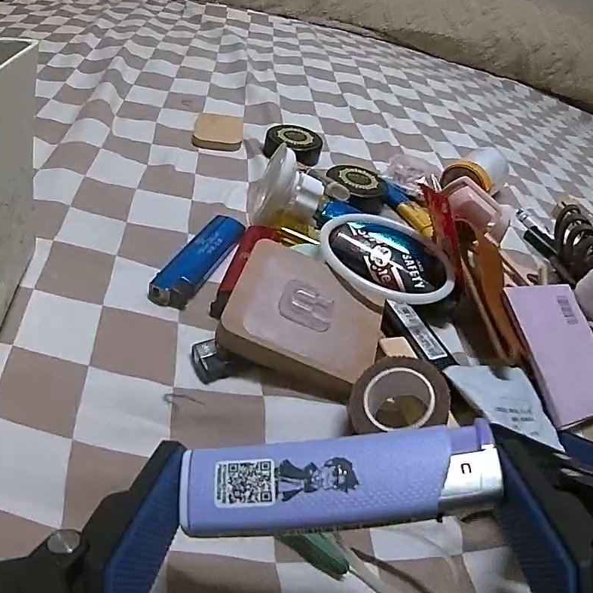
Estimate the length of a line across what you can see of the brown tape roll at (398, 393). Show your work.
Physical span ≈ 4.2 cm
Edges: (348, 398), (448, 387)
Span in pixels = √((448 - 348)² + (398 - 387)²) = 101 px
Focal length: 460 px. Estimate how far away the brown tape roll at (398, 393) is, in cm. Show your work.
Depth = focal length × physical span / span in pixels = 460 × 4.2 / 101 = 19.1 cm
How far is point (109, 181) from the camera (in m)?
0.280
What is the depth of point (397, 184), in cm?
35.6
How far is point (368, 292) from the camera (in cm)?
23.3
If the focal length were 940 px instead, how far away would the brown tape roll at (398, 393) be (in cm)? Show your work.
Depth = focal length × physical span / span in pixels = 940 × 4.2 / 101 = 39.1 cm
